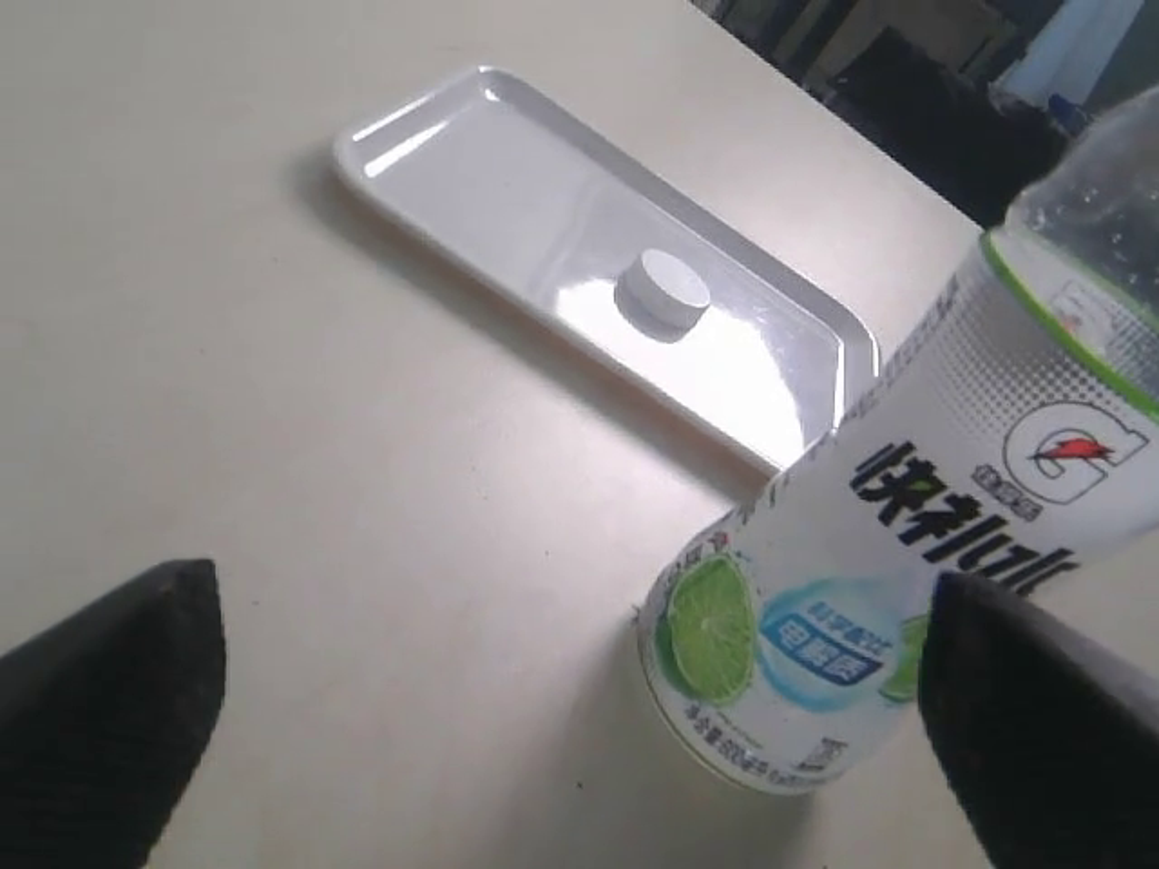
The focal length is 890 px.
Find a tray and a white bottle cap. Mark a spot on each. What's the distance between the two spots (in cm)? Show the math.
Tray: at (497, 180), depth ≈ 40.5 cm
White bottle cap: at (661, 281), depth ≈ 38.4 cm
Gap in the image plane ≈ 8.8 cm
Depth gap = 40.5 - 38.4 = 2.1 cm
Distance = sqrt(gap in the image plane^2 + depth gap^2) = sqrt(8.8^2 + 2.1^2) = 9.0 cm
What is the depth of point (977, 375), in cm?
17.1
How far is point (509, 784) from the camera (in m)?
0.21
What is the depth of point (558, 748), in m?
0.22
